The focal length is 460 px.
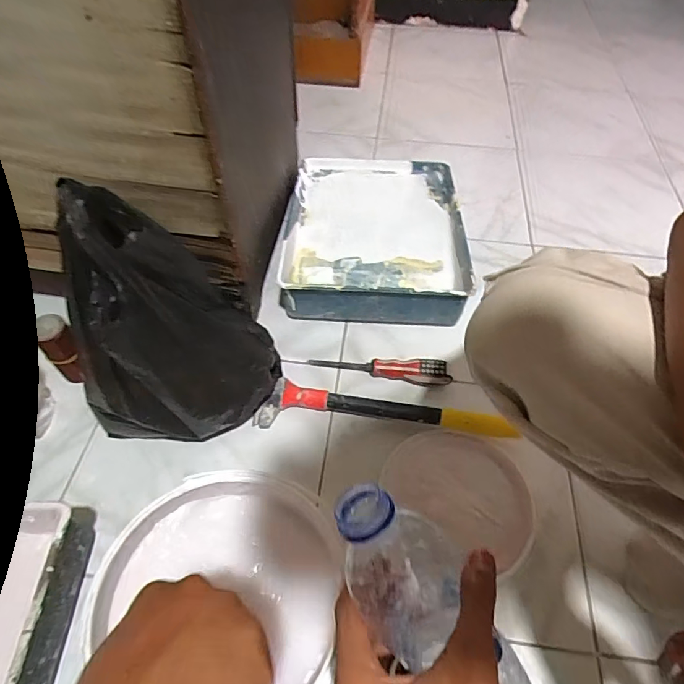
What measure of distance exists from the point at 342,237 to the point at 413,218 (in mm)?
139

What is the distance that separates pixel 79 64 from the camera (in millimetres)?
390

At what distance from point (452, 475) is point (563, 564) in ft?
0.49

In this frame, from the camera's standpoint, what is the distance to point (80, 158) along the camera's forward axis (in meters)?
0.46

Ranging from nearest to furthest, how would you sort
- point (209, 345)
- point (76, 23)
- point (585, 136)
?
1. point (76, 23)
2. point (209, 345)
3. point (585, 136)

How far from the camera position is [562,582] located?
1.641 ft

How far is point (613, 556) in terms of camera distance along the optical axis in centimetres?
50.8

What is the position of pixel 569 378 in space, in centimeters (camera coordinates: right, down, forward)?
(15.6, 2.5, 31.5)

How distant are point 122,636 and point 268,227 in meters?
0.55

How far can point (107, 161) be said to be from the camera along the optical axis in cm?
46.3

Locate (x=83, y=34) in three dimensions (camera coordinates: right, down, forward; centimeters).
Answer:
(-20.9, -24.8, 37.0)

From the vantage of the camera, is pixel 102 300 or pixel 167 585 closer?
pixel 167 585

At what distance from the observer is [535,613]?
0.48 meters

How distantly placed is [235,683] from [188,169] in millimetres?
427

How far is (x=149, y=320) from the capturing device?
17.64 inches

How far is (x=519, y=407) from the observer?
1.190 ft

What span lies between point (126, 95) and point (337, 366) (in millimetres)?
400

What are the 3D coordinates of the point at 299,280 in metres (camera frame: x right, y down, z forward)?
(-0.069, -0.098, 0.733)

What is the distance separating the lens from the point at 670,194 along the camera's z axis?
90.4 cm

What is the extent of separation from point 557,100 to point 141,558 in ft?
4.04

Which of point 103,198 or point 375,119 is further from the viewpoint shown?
point 375,119

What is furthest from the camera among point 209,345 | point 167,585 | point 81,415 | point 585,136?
point 585,136

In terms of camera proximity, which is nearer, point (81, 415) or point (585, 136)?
point (81, 415)
